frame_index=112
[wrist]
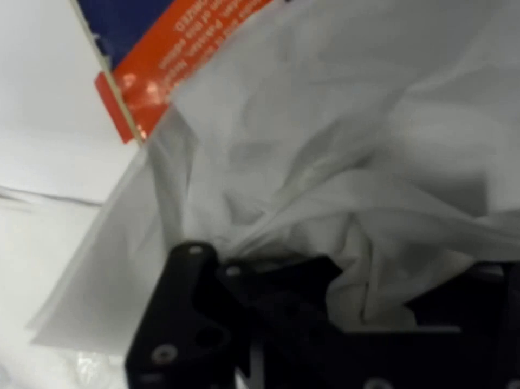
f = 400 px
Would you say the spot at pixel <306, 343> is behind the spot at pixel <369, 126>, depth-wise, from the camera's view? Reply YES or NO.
NO

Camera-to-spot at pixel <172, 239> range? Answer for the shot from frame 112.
5.7 inches

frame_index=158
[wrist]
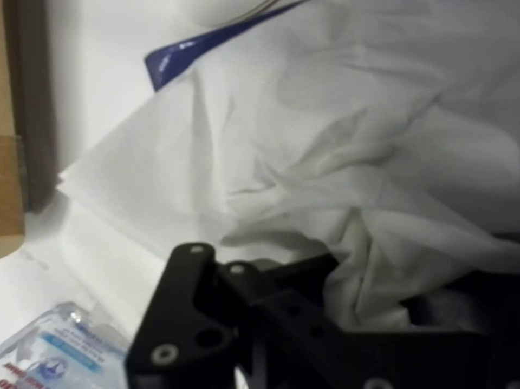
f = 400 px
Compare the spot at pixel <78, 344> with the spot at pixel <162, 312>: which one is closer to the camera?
the spot at pixel <162, 312>

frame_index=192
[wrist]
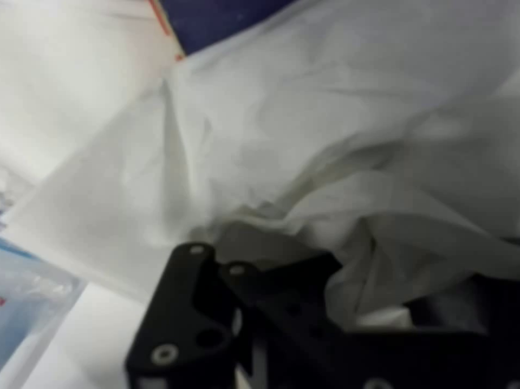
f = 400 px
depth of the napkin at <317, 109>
5.2 inches

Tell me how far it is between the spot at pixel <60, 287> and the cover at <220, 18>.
4.9 inches

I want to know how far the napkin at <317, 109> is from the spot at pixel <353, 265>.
2.1 inches

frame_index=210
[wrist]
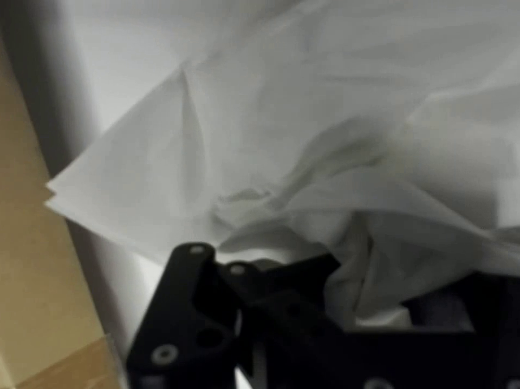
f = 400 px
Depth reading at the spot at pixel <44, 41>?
7.3 inches

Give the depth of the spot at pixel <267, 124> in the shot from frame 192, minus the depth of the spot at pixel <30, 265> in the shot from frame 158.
-5.0 inches

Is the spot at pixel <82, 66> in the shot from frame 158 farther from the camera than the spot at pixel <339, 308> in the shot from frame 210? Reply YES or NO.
YES

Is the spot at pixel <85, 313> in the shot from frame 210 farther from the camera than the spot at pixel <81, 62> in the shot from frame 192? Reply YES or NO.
YES

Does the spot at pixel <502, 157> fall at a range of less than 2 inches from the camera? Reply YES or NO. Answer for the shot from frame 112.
NO

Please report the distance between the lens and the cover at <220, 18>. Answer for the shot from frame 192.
5.0 inches

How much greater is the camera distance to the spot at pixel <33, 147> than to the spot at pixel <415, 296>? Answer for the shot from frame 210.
2.1 inches

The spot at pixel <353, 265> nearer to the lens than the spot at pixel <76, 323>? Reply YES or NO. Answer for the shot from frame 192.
YES

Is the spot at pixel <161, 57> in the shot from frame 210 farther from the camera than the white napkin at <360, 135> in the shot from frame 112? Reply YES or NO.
YES

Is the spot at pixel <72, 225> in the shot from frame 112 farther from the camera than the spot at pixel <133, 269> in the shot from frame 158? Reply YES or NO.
NO

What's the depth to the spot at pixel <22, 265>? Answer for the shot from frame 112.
7.0 inches

